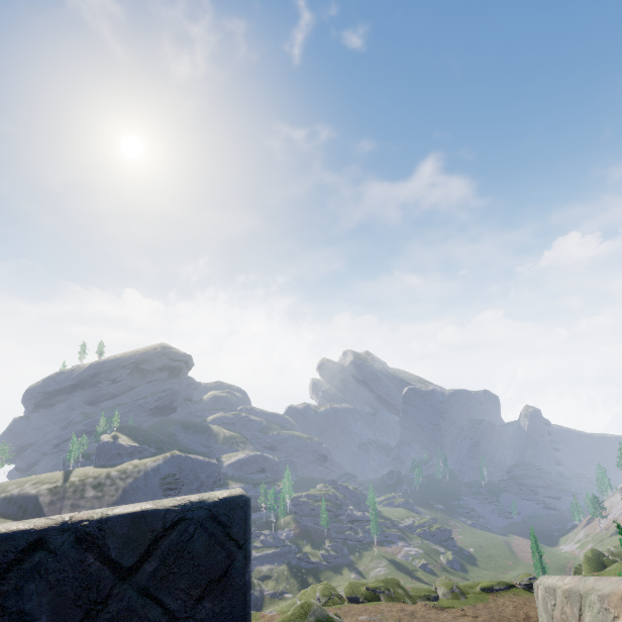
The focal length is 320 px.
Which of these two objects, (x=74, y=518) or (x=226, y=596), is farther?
(x=226, y=596)

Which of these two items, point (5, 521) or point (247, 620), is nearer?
point (247, 620)

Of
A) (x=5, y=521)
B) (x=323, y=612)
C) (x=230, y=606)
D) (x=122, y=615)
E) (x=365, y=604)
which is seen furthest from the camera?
(x=5, y=521)

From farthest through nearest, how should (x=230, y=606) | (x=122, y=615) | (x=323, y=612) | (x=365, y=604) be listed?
(x=365, y=604) > (x=323, y=612) > (x=230, y=606) > (x=122, y=615)

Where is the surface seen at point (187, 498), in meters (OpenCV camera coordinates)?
(-0.46, 0.71, 1.19)

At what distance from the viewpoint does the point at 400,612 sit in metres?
44.8

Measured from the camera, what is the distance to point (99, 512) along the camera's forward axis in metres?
1.07

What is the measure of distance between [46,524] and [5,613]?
217 millimetres

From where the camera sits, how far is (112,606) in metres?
1.00

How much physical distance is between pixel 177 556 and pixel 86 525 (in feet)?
1.04

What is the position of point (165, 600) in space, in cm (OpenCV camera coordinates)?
(-49, 98, 105)

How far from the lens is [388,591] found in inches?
1935

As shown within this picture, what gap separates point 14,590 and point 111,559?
9.6 inches

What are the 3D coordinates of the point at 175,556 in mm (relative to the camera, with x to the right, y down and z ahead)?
(-471, 864, 1096)

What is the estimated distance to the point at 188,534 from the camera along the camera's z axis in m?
1.13

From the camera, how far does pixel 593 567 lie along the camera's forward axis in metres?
68.3

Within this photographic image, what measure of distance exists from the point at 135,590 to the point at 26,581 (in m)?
0.31

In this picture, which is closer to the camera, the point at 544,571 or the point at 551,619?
the point at 551,619

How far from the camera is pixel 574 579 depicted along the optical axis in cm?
102

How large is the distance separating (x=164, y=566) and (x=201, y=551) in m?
0.12

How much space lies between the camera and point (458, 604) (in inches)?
1945

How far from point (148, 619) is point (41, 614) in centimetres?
30

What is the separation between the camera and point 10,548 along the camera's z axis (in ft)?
3.08
